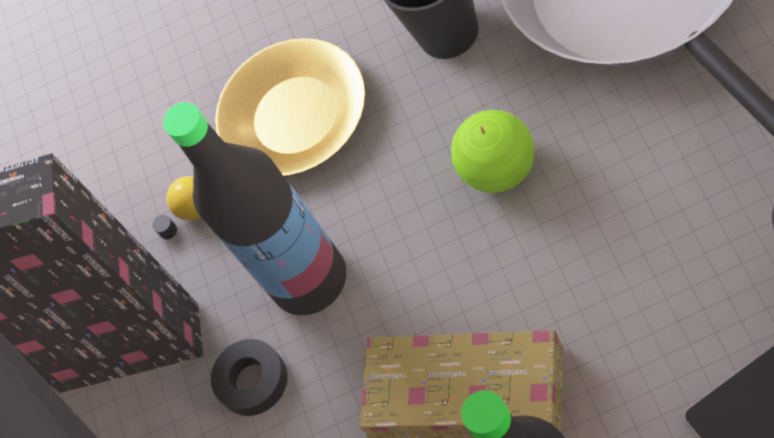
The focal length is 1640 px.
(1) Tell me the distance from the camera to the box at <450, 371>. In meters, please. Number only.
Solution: 1.39
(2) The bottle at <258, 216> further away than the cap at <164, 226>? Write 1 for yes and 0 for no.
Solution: 0
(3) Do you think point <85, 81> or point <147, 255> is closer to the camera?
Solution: point <147, 255>
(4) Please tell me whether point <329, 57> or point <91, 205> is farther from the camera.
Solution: point <329, 57>
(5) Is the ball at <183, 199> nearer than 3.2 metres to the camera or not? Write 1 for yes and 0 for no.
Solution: 1
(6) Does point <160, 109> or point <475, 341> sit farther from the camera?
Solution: point <160, 109>
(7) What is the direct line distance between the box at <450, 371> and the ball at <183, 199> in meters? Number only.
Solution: 0.33
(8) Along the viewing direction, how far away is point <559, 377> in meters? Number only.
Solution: 1.39
